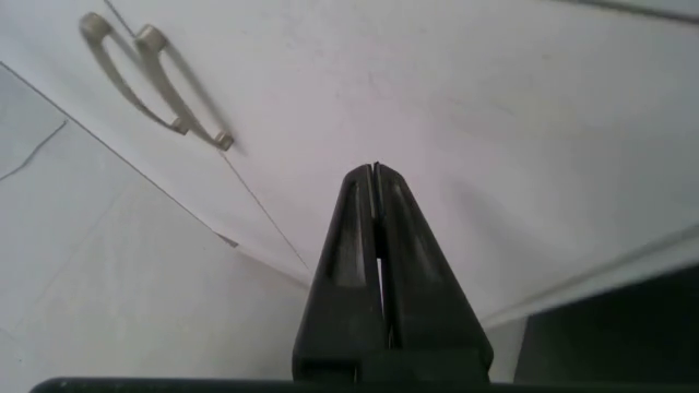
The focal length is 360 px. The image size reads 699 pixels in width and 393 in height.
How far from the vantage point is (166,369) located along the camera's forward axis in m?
0.778

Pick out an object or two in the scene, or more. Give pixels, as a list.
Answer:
- handles (156, 79)

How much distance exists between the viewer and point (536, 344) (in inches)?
28.75
